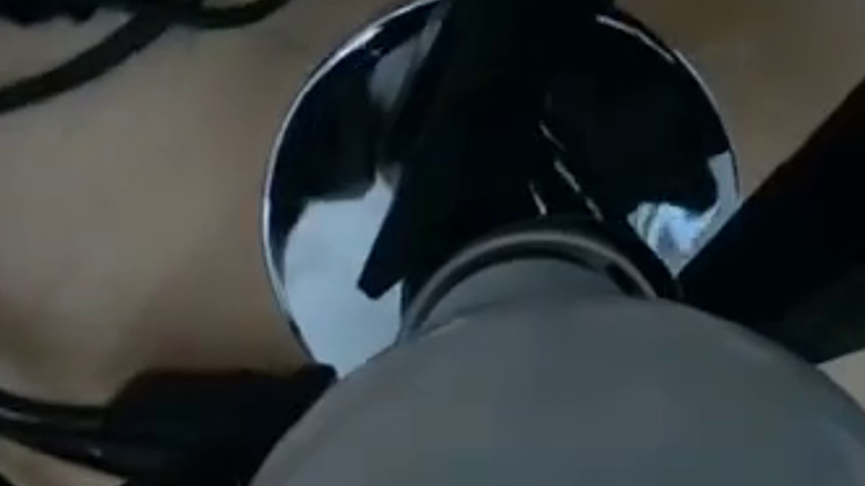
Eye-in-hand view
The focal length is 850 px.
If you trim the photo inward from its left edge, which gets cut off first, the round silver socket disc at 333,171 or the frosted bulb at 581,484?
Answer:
the round silver socket disc
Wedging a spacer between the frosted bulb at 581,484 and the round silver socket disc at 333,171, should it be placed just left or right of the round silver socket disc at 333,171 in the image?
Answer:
right
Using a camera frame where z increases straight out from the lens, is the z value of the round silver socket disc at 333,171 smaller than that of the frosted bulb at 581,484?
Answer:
no
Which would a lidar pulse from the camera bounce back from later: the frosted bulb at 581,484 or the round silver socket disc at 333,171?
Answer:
the round silver socket disc
